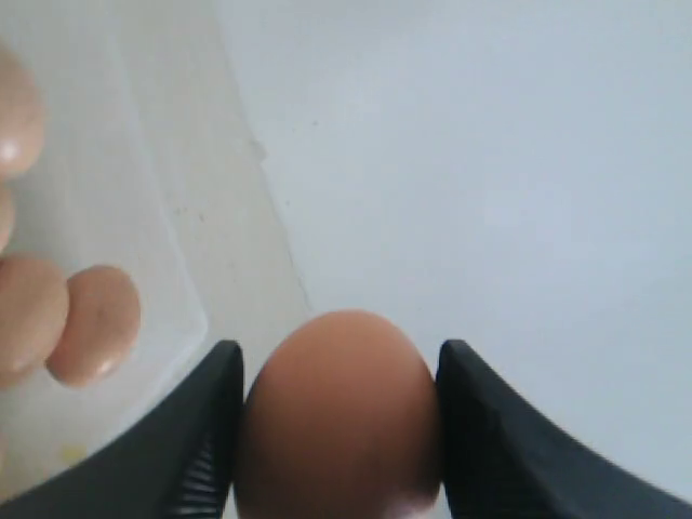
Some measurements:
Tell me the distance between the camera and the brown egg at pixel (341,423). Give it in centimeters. 9.4 cm
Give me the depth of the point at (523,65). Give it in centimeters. 40.1 cm
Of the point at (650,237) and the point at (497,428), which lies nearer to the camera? the point at (497,428)
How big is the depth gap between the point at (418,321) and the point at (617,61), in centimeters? 17.0 cm
